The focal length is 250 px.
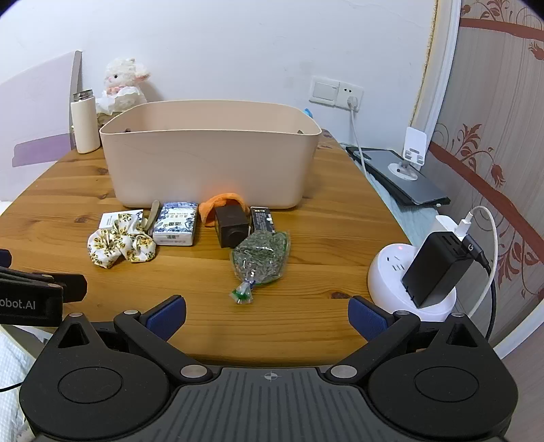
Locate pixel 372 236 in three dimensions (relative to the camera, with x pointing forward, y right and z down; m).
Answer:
(0.351, 0.150, -0.005)

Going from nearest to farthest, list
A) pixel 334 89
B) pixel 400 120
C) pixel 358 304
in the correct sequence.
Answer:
pixel 358 304, pixel 334 89, pixel 400 120

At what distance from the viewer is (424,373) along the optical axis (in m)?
0.050

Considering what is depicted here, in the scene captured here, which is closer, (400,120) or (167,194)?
(167,194)

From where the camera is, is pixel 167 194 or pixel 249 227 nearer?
pixel 249 227

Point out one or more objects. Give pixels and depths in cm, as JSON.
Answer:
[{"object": "black charger", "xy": [424, 272], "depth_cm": 20.1}, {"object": "beige plastic bin", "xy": [210, 163], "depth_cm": 28.9}, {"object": "thin black box", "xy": [262, 219], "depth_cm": 30.5}, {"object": "phone stand", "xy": [404, 173], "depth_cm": 66.8}, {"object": "blue-patterned pack", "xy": [176, 223], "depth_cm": 28.2}, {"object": "dark cube", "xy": [233, 224], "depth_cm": 27.9}]

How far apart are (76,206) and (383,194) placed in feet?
2.246

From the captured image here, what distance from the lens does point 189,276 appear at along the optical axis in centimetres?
25.6

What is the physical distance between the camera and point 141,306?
8.58 inches

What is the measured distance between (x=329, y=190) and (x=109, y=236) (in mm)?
355

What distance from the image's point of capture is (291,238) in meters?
0.324

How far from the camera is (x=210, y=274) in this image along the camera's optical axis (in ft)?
0.857

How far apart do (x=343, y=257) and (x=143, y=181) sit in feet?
0.897

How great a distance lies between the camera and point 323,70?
65.4 centimetres

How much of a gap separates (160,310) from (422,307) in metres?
0.229

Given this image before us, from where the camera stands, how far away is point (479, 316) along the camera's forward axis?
49.2 cm

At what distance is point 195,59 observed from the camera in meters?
0.607

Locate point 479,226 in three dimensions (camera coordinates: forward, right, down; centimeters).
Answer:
(54.4, 60.1, -3.8)
